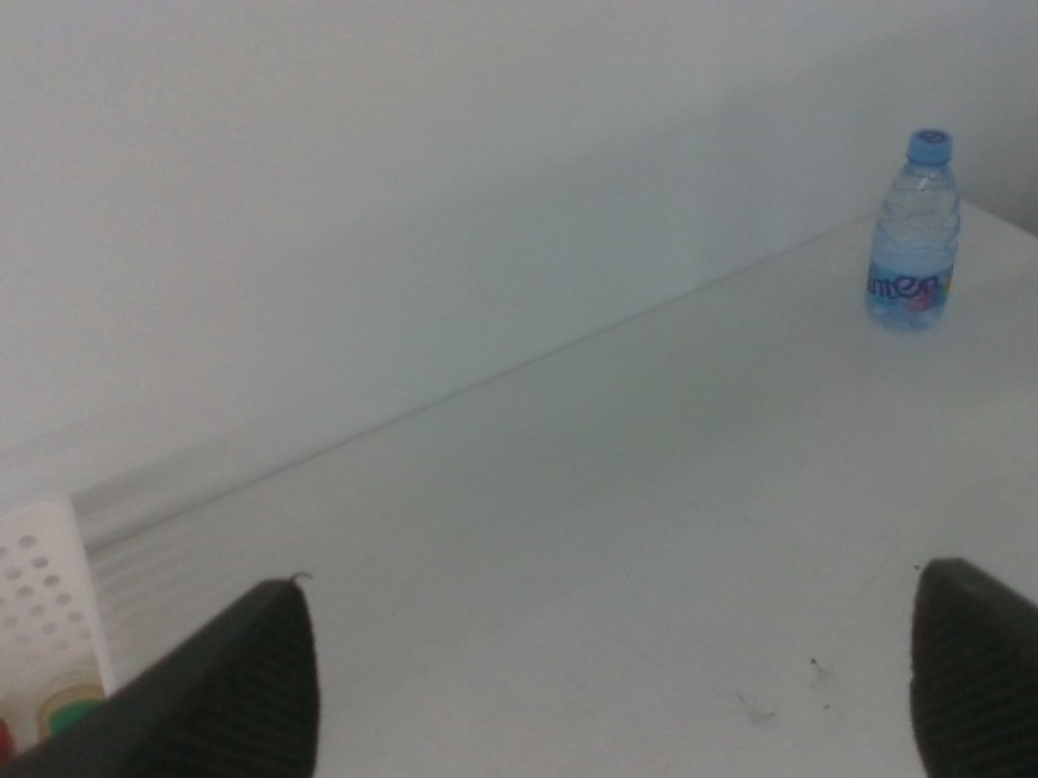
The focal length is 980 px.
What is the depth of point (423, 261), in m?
0.732
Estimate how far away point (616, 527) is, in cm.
67.3
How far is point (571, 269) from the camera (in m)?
0.815
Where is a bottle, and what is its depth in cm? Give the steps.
Pixel: (917, 222)
Endpoints: (900, 327), (935, 131)
Span in the image = √((935 − 900)² + (327 − 131)²) = 199 px
Actual span ≈ 15.4 cm
Depth = focal length × actual span ÷ span in the image = 980 × 15.4 ÷ 199 = 75.8 cm
